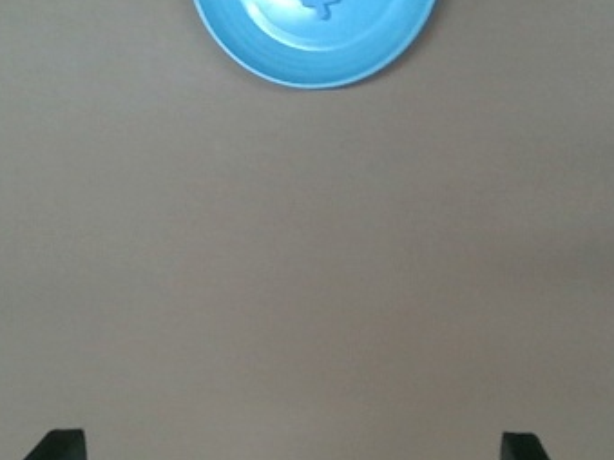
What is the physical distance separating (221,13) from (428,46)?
0.17 m

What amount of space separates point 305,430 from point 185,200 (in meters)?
0.24

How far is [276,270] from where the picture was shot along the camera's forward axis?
624 mm

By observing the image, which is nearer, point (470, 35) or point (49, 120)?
point (470, 35)

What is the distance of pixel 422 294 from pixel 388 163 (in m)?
0.12

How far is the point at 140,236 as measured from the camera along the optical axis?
635 millimetres

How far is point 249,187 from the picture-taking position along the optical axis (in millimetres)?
611

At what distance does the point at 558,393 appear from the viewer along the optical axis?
61.1cm

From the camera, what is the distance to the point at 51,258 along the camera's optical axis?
653 mm

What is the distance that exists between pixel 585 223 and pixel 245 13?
1.086 feet

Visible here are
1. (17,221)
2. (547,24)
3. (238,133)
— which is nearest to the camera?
(547,24)

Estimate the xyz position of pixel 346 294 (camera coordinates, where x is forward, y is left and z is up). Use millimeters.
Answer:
(620, -35, -56)

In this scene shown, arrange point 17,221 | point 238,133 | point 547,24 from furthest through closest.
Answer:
1. point 17,221
2. point 238,133
3. point 547,24

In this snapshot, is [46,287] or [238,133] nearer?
[238,133]

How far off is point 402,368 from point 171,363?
8.39 inches

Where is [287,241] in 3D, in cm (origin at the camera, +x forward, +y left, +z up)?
(61.7, 1.7, -1.0)

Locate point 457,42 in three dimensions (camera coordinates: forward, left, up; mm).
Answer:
(559, -122, 152)

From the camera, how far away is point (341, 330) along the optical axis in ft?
2.06

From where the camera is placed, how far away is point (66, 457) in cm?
14.2

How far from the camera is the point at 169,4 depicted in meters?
0.59

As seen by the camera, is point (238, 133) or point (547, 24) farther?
point (238, 133)

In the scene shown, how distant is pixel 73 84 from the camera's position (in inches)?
24.16

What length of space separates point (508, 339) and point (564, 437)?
10.5 centimetres
